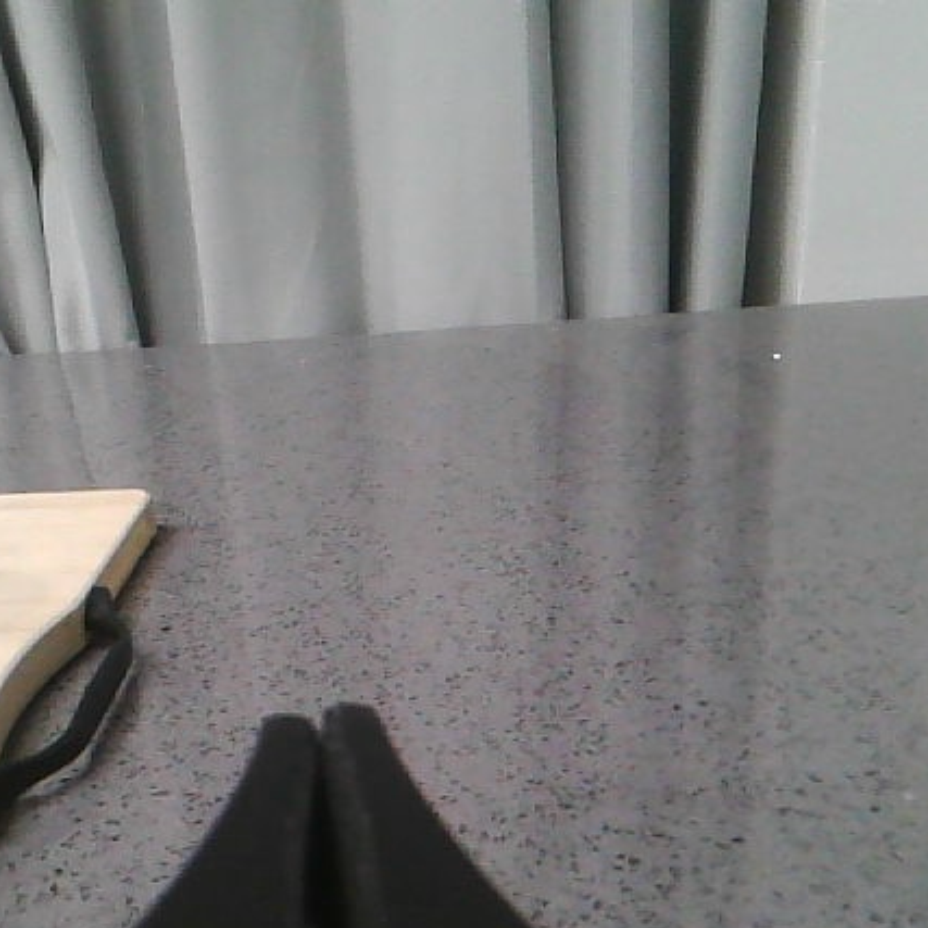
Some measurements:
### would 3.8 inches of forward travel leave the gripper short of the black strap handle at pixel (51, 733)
yes

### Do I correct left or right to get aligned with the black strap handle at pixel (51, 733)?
left

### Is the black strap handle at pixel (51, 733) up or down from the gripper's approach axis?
down

